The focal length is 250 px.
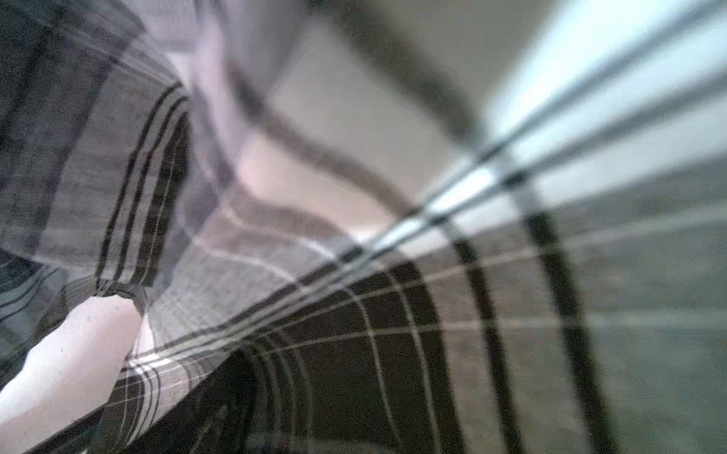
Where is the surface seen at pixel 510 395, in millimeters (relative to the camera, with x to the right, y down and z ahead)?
(35, 39, 62)

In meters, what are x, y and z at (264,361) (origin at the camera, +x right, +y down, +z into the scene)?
(-0.036, 0.046, 0.090)

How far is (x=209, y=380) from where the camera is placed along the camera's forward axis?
7.7 centimetres

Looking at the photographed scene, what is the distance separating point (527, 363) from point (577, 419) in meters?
0.03

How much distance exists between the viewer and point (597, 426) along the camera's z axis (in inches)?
2.46

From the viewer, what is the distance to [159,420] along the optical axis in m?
0.07

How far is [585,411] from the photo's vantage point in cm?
6.2

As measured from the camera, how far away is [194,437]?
2.66 inches

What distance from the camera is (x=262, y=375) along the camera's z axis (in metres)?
0.09

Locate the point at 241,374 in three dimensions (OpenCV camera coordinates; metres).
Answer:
(-0.042, 0.048, 0.087)

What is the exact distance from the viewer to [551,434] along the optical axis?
64 millimetres

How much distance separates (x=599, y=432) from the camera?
0.205ft

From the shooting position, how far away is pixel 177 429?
0.207 ft

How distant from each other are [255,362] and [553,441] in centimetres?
9.0
